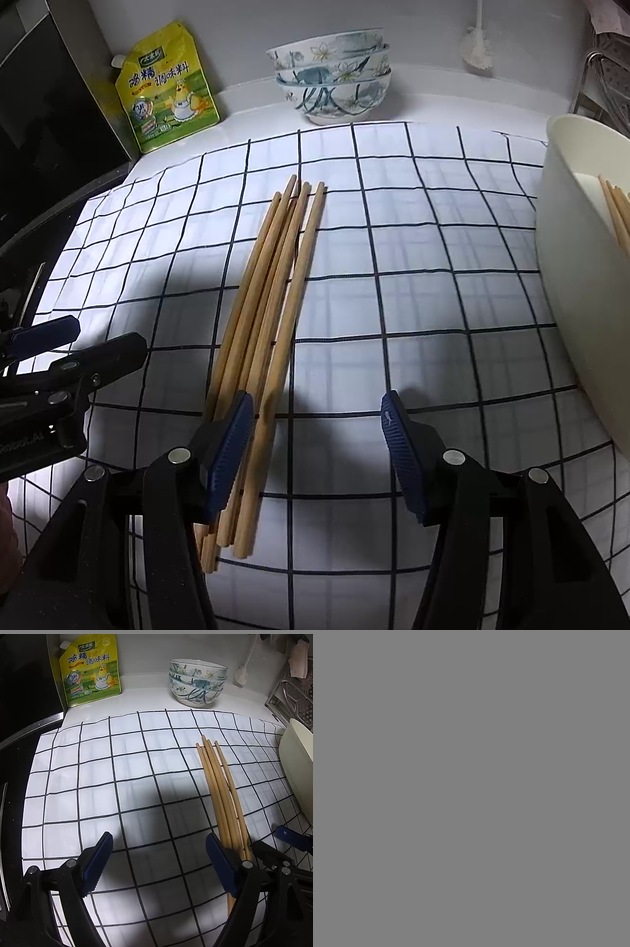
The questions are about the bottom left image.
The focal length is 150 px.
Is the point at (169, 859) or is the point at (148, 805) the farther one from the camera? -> The point at (148, 805) lies farther out.
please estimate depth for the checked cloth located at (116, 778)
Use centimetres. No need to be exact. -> About 17cm.
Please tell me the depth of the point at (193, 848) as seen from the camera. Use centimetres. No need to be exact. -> Roughly 14cm from the viewpoint.
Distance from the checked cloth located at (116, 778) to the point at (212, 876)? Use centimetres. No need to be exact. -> About 16cm.
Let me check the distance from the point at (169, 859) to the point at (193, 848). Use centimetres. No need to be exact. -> Close to 3cm.
